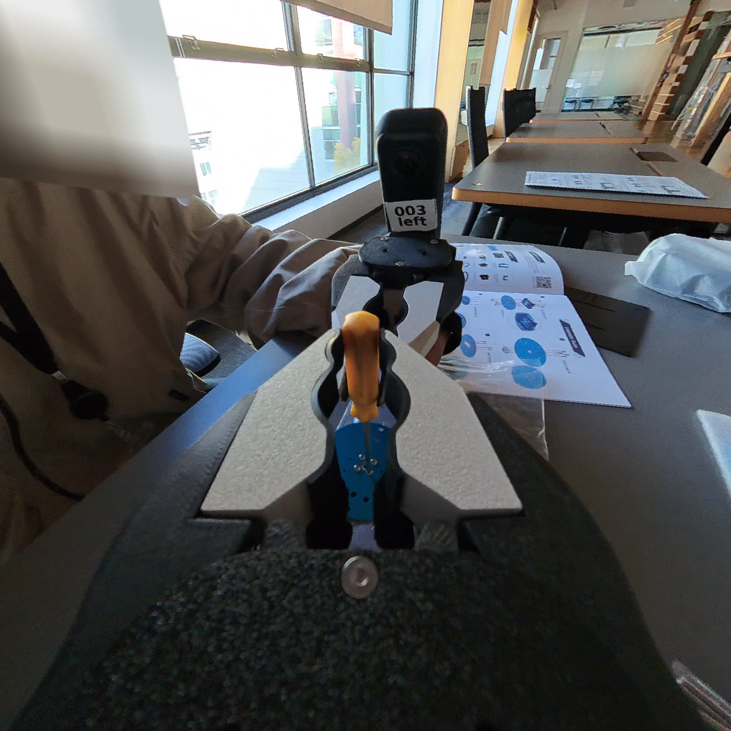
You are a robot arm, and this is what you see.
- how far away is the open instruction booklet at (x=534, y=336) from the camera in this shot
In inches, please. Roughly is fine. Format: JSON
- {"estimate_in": 15}
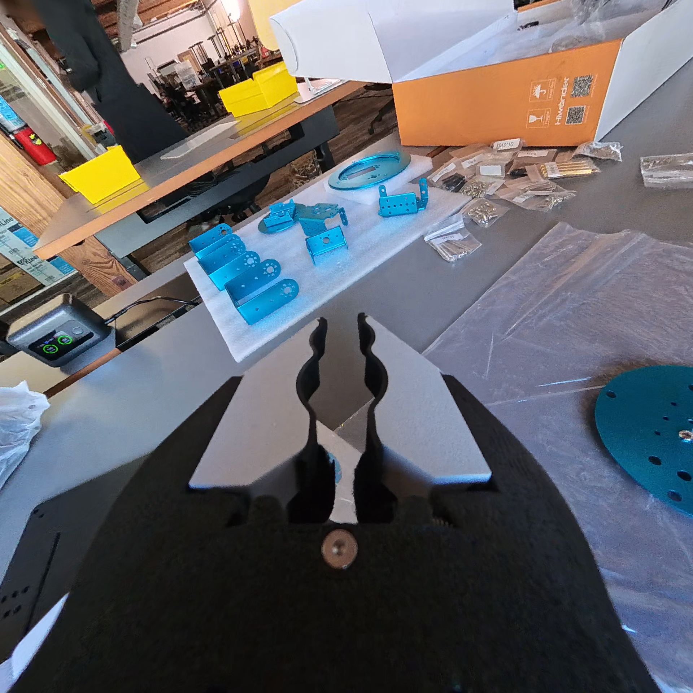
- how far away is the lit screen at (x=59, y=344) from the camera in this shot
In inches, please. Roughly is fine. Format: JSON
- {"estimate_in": 14}
